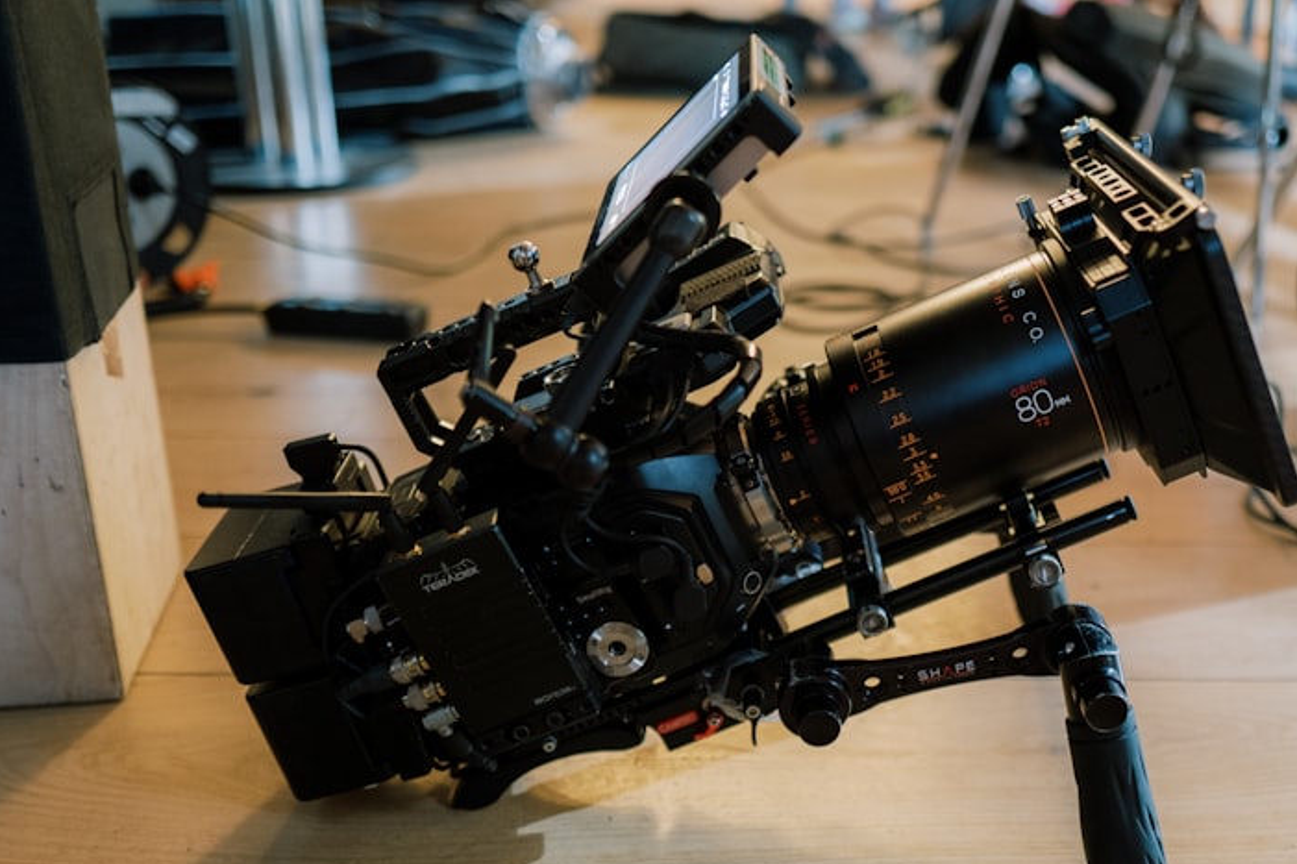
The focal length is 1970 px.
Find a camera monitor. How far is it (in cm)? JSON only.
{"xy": [696, 154], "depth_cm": 100.7}
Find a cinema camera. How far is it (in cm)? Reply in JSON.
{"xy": [733, 509], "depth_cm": 110.6}
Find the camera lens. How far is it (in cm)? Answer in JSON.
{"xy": [938, 407], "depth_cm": 108.1}
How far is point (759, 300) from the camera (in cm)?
111.2
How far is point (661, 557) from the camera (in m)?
1.079
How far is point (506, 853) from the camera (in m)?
1.214
